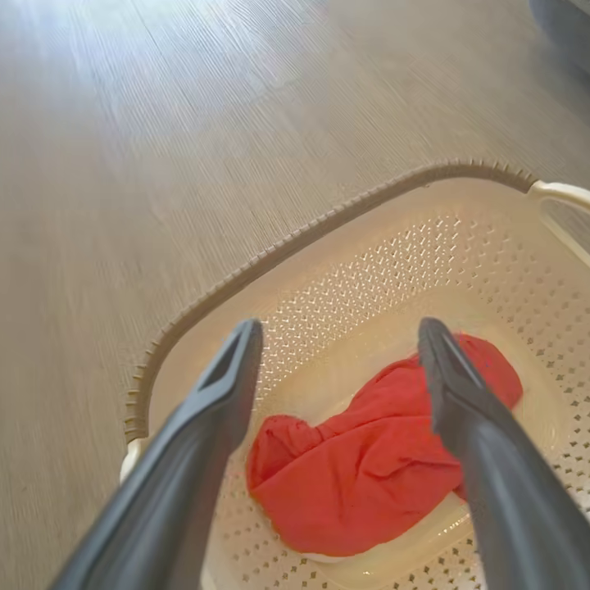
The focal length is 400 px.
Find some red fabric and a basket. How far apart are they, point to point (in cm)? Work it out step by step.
Red fabric: at (352, 476), depth ≈ 29.3 cm
Basket: at (447, 247), depth ≈ 32.5 cm
Difference across the image ≈ 18.7 cm
Depth difference = 32.5 − 29.3 = 3.2 cm
Total distance = √(difference across the image² + depth difference²) = √(18.7² + 3.2²) = 19.0 cm
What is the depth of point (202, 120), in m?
0.54
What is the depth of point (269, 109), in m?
0.53
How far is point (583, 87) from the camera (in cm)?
48.0
